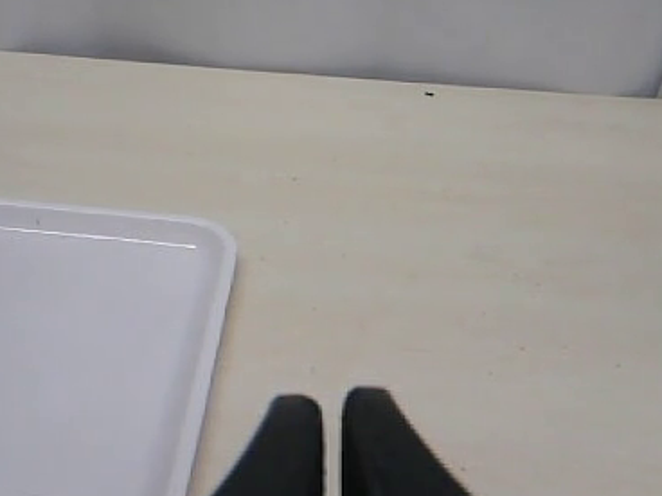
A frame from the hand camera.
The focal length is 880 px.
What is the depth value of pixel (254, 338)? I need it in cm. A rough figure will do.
42 cm
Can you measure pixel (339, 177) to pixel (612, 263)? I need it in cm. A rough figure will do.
17 cm
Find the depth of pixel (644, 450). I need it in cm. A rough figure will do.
39 cm
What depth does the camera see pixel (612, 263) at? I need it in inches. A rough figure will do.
20 in
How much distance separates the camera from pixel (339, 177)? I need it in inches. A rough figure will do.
22 in
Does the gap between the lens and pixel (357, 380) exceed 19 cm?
Yes
